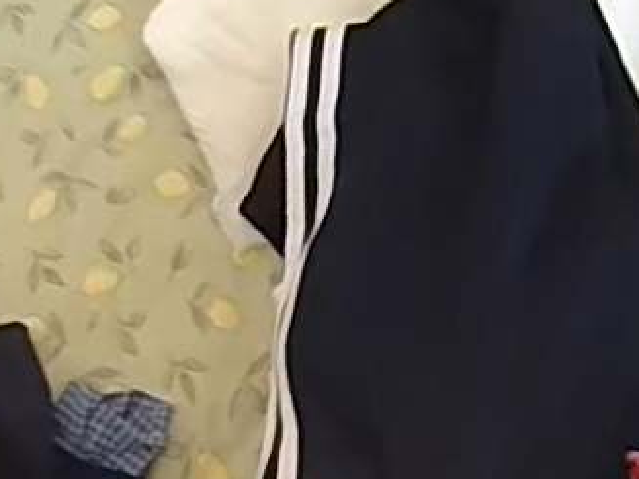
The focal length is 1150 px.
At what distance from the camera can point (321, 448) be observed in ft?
1.83

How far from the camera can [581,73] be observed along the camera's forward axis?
620 mm

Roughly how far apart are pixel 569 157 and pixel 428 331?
12.7 centimetres

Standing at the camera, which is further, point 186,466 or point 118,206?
point 118,206

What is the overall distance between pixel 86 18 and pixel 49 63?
0.04 metres

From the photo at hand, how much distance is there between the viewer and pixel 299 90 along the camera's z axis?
2.287 ft

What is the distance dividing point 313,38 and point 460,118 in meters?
0.13

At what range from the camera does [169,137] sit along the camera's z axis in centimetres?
83.9

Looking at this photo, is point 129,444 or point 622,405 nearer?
point 622,405

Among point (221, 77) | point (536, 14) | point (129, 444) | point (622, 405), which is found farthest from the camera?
point (221, 77)

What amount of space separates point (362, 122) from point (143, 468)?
260 millimetres

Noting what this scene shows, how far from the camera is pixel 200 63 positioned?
81.5cm

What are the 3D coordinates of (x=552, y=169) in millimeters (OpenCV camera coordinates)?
(120, -36, 583)

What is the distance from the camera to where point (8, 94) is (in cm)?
87.0

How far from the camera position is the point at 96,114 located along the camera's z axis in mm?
855

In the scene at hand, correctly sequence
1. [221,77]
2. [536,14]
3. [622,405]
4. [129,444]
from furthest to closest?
[221,77] > [129,444] > [536,14] > [622,405]

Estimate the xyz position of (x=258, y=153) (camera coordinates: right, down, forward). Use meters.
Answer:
(-0.041, -0.059, 0.797)

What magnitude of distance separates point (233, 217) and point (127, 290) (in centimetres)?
8.6

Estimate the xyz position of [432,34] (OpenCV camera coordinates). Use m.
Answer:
(0.069, -0.124, 0.689)

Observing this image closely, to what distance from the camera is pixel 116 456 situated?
2.404ft

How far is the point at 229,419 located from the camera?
752 millimetres

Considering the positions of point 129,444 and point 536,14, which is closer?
point 536,14

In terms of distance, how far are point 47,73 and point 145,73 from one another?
2.82 inches
